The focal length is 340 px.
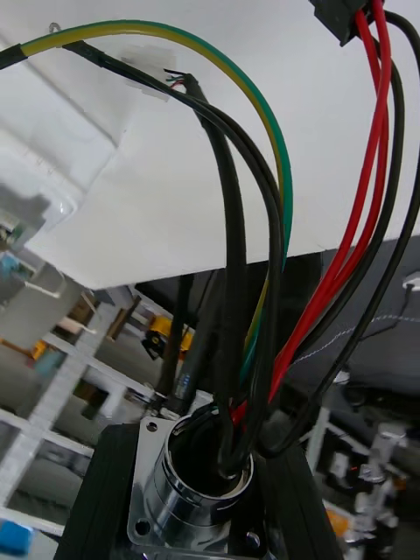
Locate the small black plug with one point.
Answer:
[340, 17]

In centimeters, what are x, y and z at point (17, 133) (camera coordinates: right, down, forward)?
(-20.5, -15.7, 36.7)

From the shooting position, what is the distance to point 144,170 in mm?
392

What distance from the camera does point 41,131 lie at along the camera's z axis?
0.38m

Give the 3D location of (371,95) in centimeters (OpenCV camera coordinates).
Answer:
(11.5, -12.8, 23.7)

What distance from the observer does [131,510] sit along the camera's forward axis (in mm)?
80

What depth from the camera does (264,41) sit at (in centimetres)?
23.4

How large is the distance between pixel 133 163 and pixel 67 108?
8.5 cm

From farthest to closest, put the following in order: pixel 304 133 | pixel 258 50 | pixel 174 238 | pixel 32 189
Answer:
pixel 174 238 > pixel 32 189 > pixel 304 133 > pixel 258 50

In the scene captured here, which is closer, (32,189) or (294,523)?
(294,523)

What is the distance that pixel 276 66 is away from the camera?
244 mm

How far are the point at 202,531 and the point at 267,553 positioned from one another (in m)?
0.02

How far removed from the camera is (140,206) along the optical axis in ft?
1.50

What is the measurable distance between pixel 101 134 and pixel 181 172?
0.319ft

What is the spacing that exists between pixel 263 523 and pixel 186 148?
32.1 centimetres

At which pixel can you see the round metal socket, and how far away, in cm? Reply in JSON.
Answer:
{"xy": [197, 490], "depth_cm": 8.4}

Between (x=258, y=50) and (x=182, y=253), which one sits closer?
(x=258, y=50)

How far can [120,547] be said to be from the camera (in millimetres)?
75

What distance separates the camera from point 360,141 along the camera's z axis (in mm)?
266
